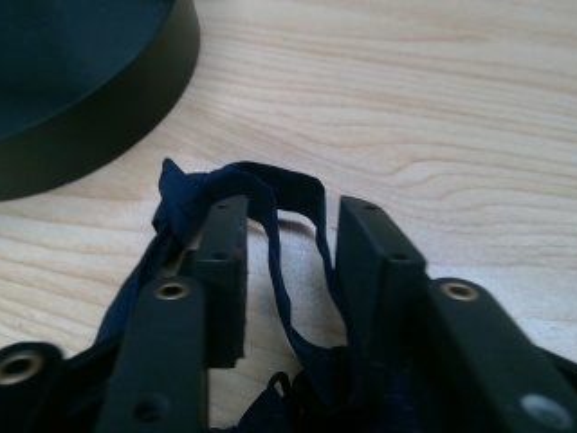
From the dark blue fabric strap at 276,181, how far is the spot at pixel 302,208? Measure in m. ~0.011 meters
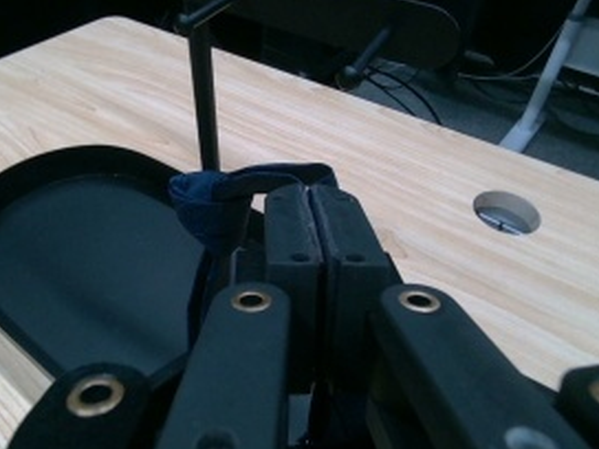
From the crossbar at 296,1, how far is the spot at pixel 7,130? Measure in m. ~0.358 meters
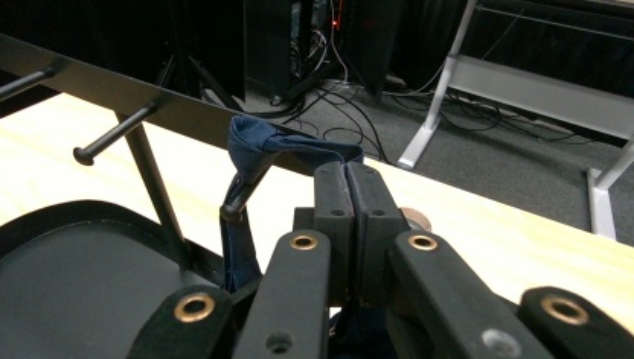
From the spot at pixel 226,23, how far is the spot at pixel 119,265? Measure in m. ~1.209 meters
